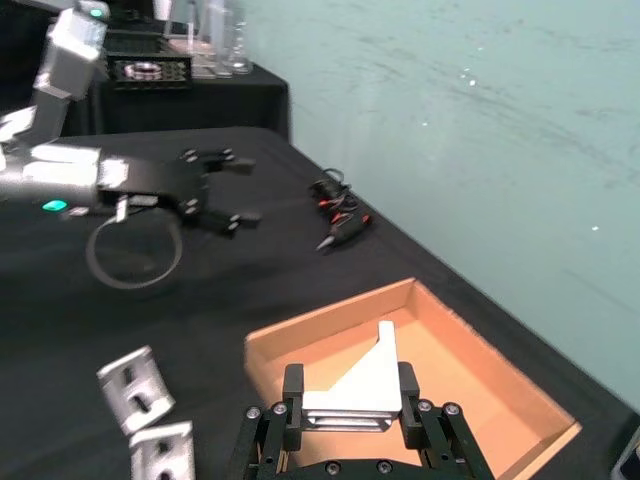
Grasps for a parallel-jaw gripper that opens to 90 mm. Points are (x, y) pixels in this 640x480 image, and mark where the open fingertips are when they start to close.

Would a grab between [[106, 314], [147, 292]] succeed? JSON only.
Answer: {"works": false, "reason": "misses"}

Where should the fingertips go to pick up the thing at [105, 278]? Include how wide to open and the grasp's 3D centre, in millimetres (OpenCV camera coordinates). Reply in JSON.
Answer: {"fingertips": [[90, 289], [117, 275]], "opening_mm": 30, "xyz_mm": [-225, 43, 410]}

